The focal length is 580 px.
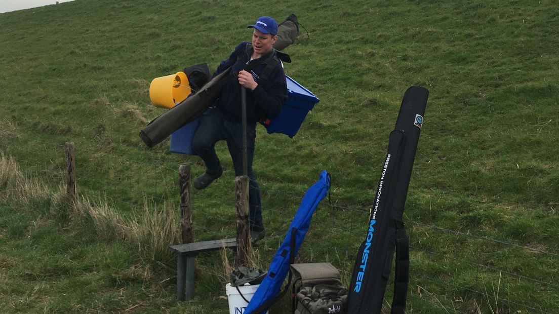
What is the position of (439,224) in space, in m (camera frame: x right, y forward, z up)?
(1.81, 6.57, -0.76)

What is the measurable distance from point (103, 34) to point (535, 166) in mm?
20017

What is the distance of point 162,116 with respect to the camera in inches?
209

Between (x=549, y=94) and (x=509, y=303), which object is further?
(x=549, y=94)

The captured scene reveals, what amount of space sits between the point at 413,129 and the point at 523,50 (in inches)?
361

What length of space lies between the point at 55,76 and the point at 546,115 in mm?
15438

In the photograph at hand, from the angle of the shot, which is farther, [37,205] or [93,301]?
[37,205]

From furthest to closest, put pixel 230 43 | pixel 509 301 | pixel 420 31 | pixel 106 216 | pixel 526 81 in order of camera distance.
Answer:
pixel 230 43 > pixel 420 31 > pixel 526 81 > pixel 106 216 > pixel 509 301

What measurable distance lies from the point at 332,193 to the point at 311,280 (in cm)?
400

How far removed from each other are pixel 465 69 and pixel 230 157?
17.3ft

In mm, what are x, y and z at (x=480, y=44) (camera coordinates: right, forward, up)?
(4479, 12984, 2514)

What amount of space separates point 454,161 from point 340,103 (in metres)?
3.77

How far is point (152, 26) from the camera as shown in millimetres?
23125

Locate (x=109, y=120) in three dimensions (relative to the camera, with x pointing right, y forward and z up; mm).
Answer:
(-3865, 13242, 824)

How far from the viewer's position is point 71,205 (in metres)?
7.04

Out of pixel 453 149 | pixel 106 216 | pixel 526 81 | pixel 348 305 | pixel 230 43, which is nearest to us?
pixel 348 305

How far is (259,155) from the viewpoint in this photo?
999 cm

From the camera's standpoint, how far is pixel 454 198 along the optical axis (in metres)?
7.13

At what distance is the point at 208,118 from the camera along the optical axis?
5668mm

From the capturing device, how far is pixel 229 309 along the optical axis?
4414mm

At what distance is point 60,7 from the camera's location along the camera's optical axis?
31672 millimetres

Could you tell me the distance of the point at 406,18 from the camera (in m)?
16.2

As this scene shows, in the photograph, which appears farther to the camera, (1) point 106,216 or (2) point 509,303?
(1) point 106,216
